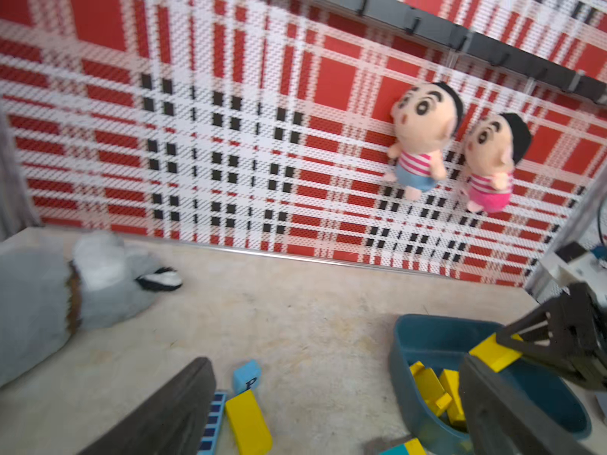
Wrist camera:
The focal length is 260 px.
- For the short yellow brick @ (248, 422), what's the left/right correction for the gripper?
- 0.093m left
- Looking at the wrist camera feed, what's the up/down separation between the short yellow brick @ (248, 422) and the gripper's pointing line?
- 0.216m down
- What's the approach-axis offset to the short yellow brick @ (248, 422) from the fingertips?
- about 0.094m
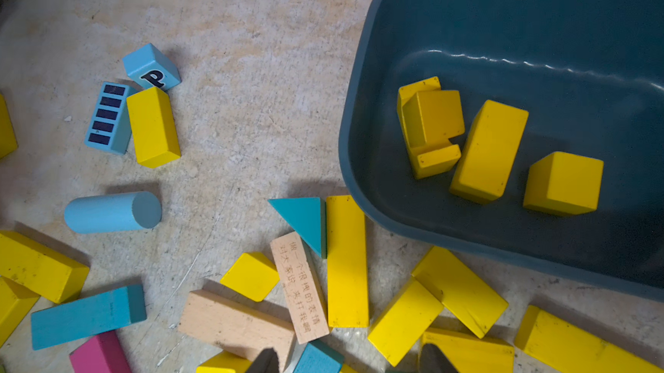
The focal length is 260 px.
- For the blue cube @ (151, 70), what's the left/right correction for the gripper?
- 0.168m left
- Looking at the wrist camera feed, what's the up/down separation between the blue cube @ (151, 70) and the gripper's pointing line?
- 0.098m up
- What's the approach-axis offset to the tan block @ (301, 285) from the fingertips?
- about 0.088m
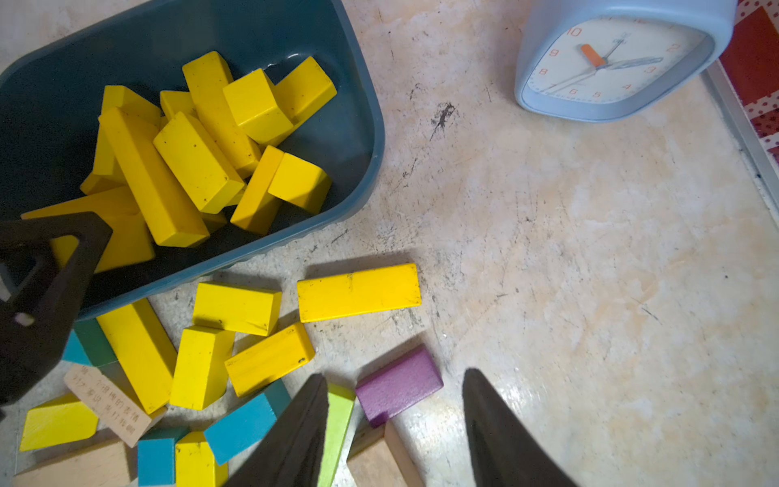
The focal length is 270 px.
- For the purple block @ (400, 392), what's the left/right correction for the gripper?
- 0.005m right
- Looking at the wrist camera feed, what's the up/down separation between the tan block @ (107, 405) and the gripper's pointing line?
- 0.107m down
- What's the approach-axis offset to the pale blue clock @ (615, 63) from the fingertips?
- about 0.136m
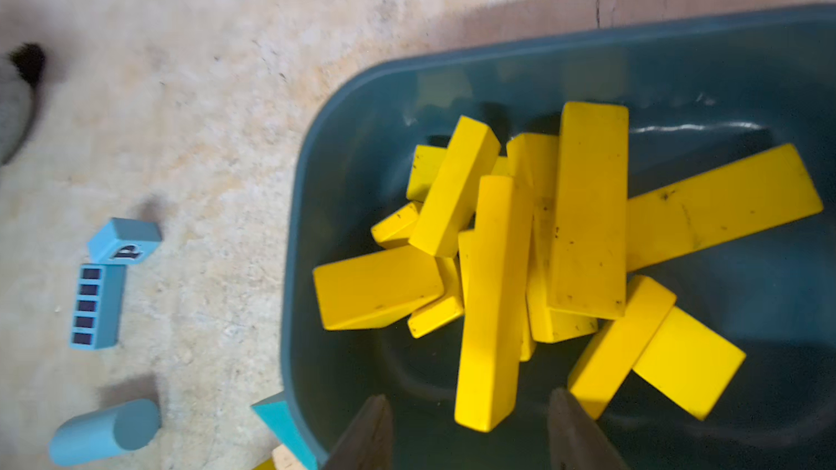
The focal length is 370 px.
- For the yellow building blocks @ (589, 209), what's the left/right correction for the gripper?
- 0.053m right
- Looking at the wrist camera feed, what's the up/down separation between the yellow building blocks @ (589, 209) and the gripper's pointing line?
- 0.017m up
- What's the approach-axis offset to the yellow building blocks @ (589, 209) from the fingertips?
- about 0.084m
